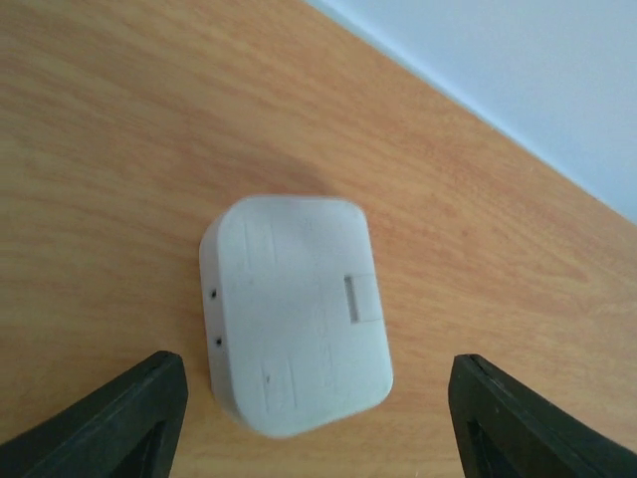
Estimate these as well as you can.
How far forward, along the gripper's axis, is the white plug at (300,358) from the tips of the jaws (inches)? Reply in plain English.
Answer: Moving straight along its axis, the tool tip reaches the level of the white plug at (300,358) after 0.4 in.
